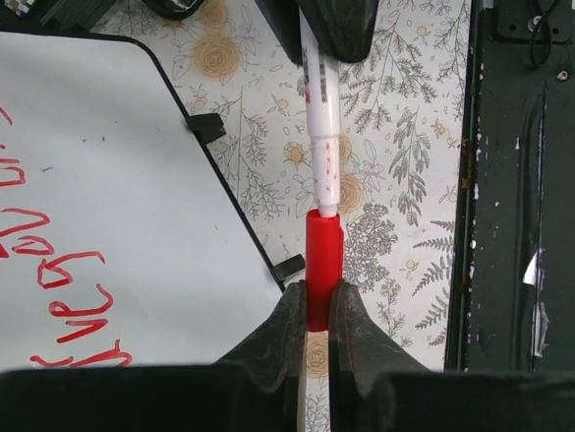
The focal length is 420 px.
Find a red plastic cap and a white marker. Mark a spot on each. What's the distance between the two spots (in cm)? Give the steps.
Red plastic cap: at (324, 233), depth: about 13.4 cm
White marker: at (318, 66), depth: about 11.7 cm
Difference across the image: about 4.6 cm
Depth difference = 13.4 - 11.7 = 1.7 cm
Straight-line distance = sqrt(difference across the image^2 + depth difference^2) = sqrt(4.6^2 + 1.7^2) = 4.9 cm
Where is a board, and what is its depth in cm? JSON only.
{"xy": [90, 260], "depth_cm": 26.1}
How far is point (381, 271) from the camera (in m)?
0.385
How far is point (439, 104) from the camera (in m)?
0.396
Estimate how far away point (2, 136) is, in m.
0.255
